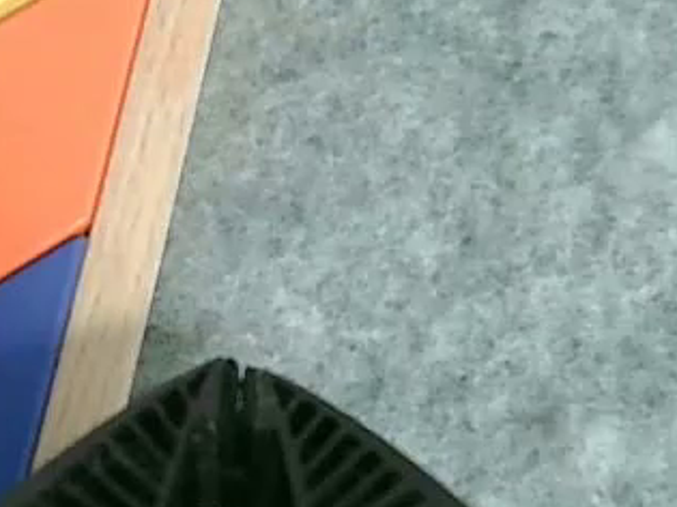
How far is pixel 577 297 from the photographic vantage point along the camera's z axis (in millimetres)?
153

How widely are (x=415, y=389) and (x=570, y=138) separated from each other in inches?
1.90

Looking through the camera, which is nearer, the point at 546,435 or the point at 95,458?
the point at 95,458

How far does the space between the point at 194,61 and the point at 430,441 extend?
0.07 metres

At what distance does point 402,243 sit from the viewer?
153mm

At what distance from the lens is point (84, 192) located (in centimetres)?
14.2

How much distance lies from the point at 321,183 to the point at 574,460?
0.187 feet

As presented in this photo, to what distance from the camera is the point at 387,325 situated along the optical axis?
15.1cm

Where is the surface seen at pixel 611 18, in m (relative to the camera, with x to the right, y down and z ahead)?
(0.046, -0.040, 0.164)

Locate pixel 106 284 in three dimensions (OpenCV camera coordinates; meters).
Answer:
(-0.034, 0.005, 0.141)

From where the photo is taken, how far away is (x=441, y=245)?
15.3 cm

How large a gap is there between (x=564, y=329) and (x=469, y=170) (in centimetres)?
2.9

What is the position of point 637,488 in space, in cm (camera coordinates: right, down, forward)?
(4.4, 3.5, 14.8)

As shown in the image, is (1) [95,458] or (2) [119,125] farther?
(2) [119,125]

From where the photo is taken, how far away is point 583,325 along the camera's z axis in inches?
6.00

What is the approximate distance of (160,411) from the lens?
114mm

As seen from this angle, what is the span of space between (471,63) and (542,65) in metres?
0.01

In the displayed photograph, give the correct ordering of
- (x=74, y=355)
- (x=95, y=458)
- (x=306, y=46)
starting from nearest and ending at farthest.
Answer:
(x=95, y=458)
(x=74, y=355)
(x=306, y=46)

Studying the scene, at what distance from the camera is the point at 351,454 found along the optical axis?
4.29 inches

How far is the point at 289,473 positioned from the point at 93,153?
0.06 m

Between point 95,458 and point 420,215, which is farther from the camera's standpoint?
point 420,215

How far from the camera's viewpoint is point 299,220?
153mm

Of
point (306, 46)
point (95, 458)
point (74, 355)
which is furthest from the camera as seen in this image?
point (306, 46)
